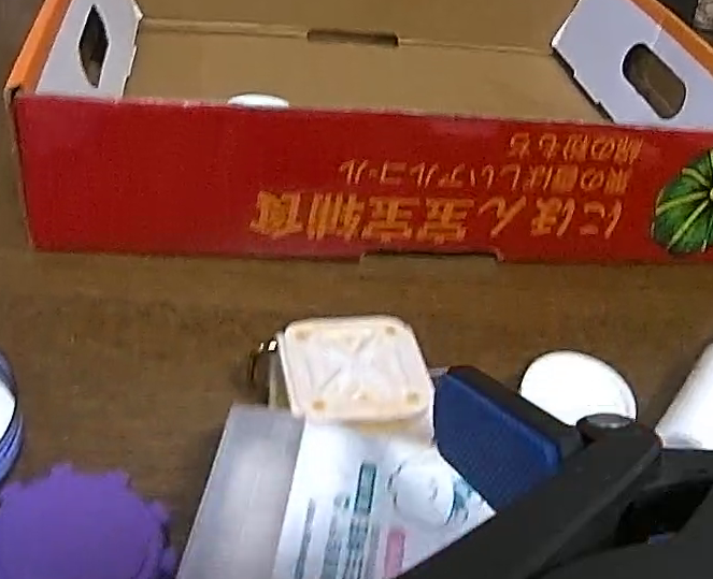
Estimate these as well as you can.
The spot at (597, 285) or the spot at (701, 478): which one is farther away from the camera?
The spot at (597, 285).
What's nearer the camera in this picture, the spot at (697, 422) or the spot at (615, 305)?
The spot at (697, 422).
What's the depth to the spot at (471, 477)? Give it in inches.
~5.2 in.
